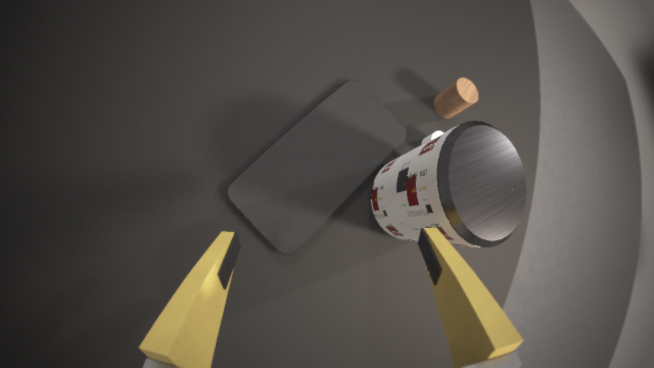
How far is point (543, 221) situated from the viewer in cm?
128.0

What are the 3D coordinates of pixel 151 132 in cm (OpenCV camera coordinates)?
(-15.9, -4.7, 20.1)

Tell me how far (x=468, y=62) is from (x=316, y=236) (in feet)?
0.920

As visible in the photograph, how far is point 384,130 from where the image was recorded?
0.761ft

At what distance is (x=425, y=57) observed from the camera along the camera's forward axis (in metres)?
0.266

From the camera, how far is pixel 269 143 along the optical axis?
0.219m

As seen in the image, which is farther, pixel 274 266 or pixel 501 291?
pixel 501 291

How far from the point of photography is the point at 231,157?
21.2 centimetres

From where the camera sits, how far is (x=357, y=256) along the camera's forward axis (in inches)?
8.64

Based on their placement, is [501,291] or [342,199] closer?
[342,199]

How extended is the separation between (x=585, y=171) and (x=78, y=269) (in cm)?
276.3

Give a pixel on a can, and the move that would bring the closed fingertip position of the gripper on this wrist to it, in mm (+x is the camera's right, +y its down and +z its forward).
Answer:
(454, 188), offset (63, -24, -1)

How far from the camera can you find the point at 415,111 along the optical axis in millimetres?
251

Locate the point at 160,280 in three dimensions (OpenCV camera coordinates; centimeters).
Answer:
(-14.2, 8.2, 18.5)

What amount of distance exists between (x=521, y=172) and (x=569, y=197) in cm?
209.1

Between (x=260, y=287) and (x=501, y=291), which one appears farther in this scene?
(x=501, y=291)

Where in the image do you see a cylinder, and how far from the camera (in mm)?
(456, 98), 222 mm

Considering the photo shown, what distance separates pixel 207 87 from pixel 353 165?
5.92 inches

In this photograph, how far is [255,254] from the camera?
0.205 metres
